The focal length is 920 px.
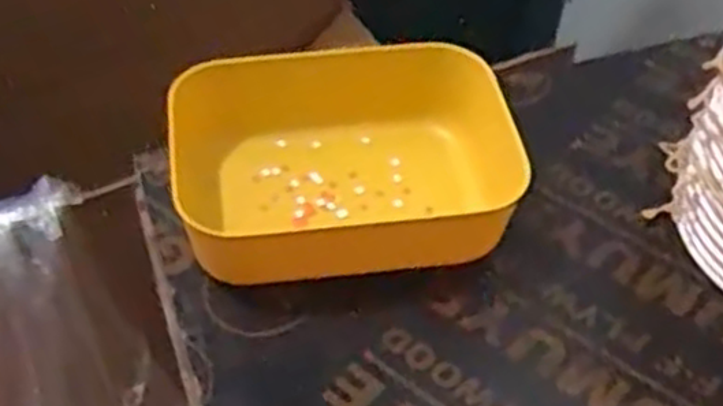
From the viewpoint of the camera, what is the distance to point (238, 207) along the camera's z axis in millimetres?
550

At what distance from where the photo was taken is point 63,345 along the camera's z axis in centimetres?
72.4

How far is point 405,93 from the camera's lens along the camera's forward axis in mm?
586

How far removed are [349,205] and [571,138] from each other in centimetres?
15.1

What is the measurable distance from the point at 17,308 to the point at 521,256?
0.404m

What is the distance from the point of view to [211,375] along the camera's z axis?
0.476 metres

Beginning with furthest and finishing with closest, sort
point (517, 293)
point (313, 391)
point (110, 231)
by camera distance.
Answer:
point (110, 231), point (517, 293), point (313, 391)

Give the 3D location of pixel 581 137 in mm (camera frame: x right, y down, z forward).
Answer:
(139, -41, 596)

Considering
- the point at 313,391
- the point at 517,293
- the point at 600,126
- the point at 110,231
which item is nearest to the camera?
the point at 313,391

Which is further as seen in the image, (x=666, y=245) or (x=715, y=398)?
(x=666, y=245)

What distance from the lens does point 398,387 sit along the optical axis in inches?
18.50

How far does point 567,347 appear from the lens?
494 mm

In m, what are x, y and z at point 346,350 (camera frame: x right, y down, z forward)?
(-0.008, 0.078, 0.482)

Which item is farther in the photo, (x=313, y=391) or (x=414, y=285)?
(x=414, y=285)

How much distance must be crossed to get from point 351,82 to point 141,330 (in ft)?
0.964

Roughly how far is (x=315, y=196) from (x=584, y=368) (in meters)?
0.187

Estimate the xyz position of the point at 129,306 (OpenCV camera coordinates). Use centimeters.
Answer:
(-18.6, 8.3, 72.6)

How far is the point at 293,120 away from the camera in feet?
1.943

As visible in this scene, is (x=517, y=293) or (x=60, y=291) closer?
(x=517, y=293)

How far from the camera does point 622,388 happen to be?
0.476 metres

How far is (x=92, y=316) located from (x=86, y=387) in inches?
2.57

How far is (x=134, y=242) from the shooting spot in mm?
705

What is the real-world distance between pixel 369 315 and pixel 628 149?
8.33 inches
